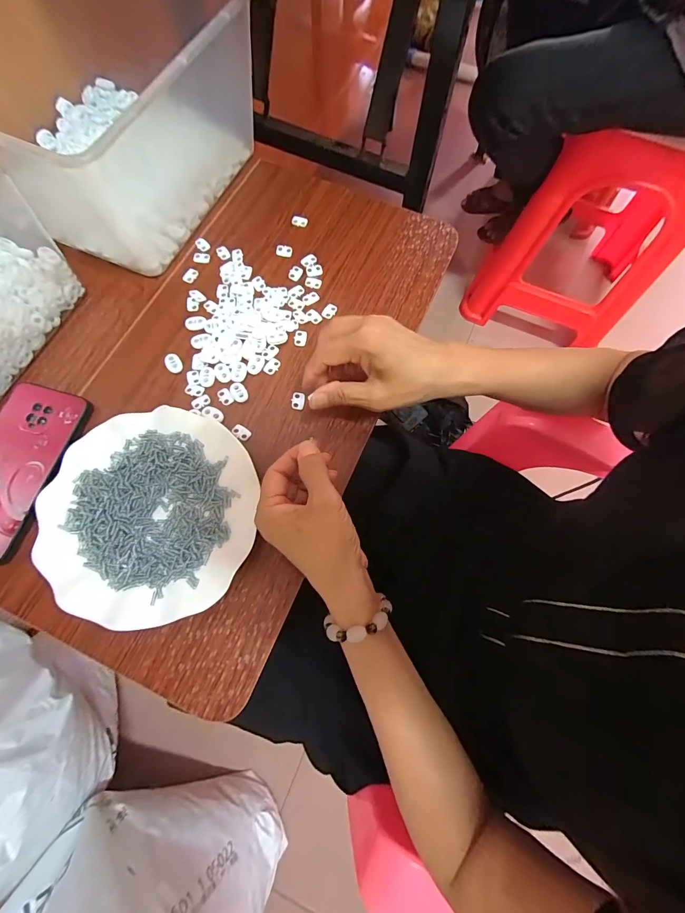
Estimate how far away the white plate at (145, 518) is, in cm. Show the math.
Endpoints: (34, 509), (255, 509)
Physical size ≈ 19.9 cm
Apparent size = 255 - 34 = 221 px
Focal length ≈ 360 px
Distance from the camera = focal length · physical size / apparent size = 360 · 19.9 / 221 = 32.4 cm
